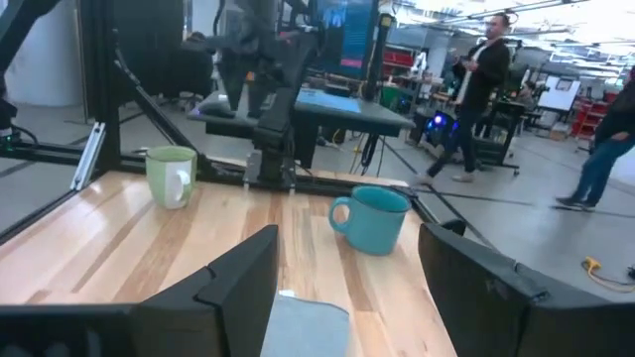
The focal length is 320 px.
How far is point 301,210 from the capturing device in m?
0.701

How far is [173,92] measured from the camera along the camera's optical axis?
448.5 centimetres

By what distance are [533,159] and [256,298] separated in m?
6.387

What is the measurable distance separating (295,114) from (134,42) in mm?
3525

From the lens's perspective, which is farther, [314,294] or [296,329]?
[314,294]

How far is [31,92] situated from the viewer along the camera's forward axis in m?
3.461

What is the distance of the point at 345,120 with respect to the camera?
1.128m

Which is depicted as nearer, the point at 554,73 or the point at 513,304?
the point at 513,304

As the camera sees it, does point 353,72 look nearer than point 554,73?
Yes

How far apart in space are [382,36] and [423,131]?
12.770ft

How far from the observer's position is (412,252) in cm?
62.1

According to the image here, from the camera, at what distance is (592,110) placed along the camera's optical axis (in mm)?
5225

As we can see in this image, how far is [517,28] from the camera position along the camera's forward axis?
16.451ft

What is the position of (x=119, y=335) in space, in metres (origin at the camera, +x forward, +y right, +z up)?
(0.036, -0.023, -0.018)

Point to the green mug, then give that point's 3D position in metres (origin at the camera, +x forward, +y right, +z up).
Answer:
(171, 178), at (0.573, -0.262, 0.005)

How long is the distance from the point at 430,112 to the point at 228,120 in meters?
4.587

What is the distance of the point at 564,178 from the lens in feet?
15.601

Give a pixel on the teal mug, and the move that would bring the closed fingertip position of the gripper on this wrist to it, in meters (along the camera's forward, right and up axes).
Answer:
[370,218], offset (0.454, 0.080, -0.048)

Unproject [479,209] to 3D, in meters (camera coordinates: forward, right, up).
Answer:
(3.233, 1.622, -0.293)
